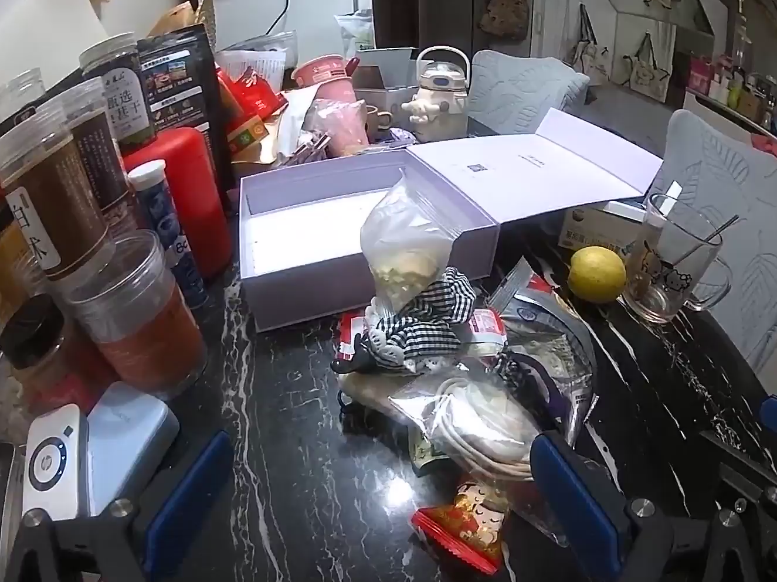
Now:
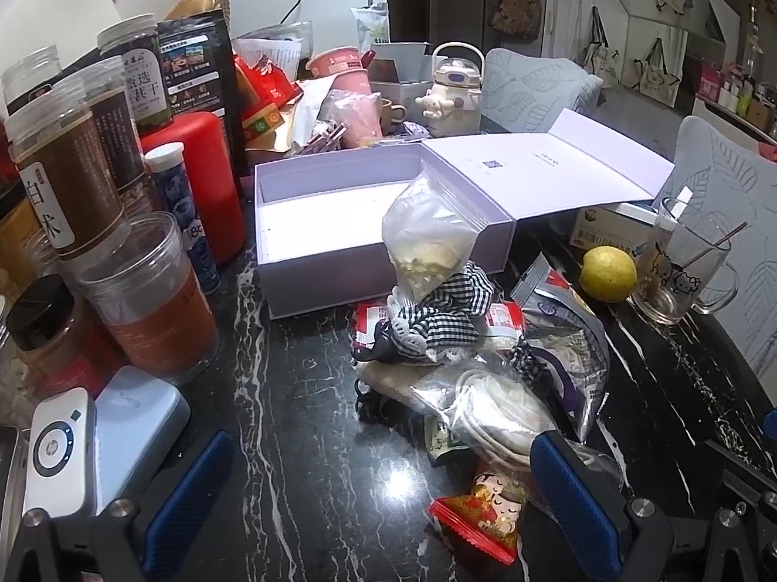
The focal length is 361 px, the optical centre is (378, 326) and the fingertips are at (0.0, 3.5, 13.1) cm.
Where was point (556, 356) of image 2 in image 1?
[539, 361]
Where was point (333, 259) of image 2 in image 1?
[316, 271]
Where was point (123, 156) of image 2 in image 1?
[106, 176]
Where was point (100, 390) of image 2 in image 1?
[92, 406]
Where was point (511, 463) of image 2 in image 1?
[492, 472]
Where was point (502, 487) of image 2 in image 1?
[484, 496]
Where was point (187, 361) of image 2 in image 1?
[175, 376]
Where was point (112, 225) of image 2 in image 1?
[96, 245]
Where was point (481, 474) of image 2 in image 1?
[463, 484]
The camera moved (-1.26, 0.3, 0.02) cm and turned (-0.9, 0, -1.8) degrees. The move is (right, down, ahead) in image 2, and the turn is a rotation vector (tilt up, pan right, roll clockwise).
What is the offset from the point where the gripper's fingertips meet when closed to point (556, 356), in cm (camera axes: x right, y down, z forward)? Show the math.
Match in image 1: (539, 361)
Lens distortion: too large to triangulate
Depth by eye ≈ 20.7 cm
Right of the camera ≈ 11.2 cm
Down from the camera ≈ 1.9 cm
Offset = (right, down, depth) − fingertips = (11.2, 1.9, 20.7) − (0.0, 3.5, 13.1) = (11.2, -1.6, 7.6) cm
Would closing now pinch that exact spot? no
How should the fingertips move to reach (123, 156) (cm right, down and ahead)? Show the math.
Match in image 1: (106, 176)
Lens distortion: too large to triangulate
Depth by eye ≈ 19.3 cm
Right of the camera ≈ -18.7 cm
Down from the camera ≈ -12.5 cm
Offset = (right, down, depth) − fingertips = (-18.7, -12.5, 19.3) − (0.0, 3.5, 13.1) = (-18.7, -16.0, 6.2) cm
Would closing now pinch that exact spot? no
